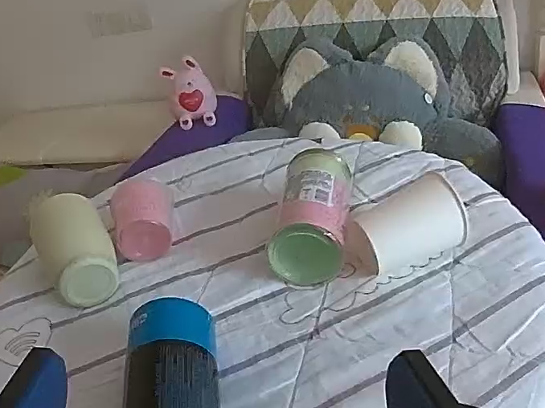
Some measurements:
Which way, left or right, is the correct direction to pan the camera to centre the grey plush cat seen at (391, 99)?
Answer: Right.
Which way should the grey plush cat seen at (391, 99) slide to get farther from the centre of the photo, left or right?
Answer: Right.
If air were blown at the white cup seen at (418, 222) from the outside inward toward the photo's middle, which way would the white cup seen at (418, 222) be pushed, left or right?
Answer: Left.
